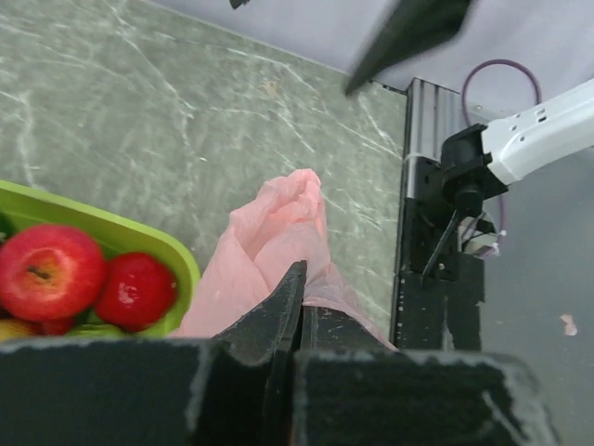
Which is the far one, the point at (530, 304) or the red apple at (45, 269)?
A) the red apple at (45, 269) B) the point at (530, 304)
B)
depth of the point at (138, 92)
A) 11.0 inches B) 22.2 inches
B)
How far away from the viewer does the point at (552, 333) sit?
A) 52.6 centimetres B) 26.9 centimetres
A)
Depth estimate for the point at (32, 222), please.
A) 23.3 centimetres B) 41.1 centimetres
B)
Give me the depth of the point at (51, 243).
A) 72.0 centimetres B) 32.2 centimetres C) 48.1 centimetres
B)
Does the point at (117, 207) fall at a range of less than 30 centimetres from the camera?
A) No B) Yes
A)
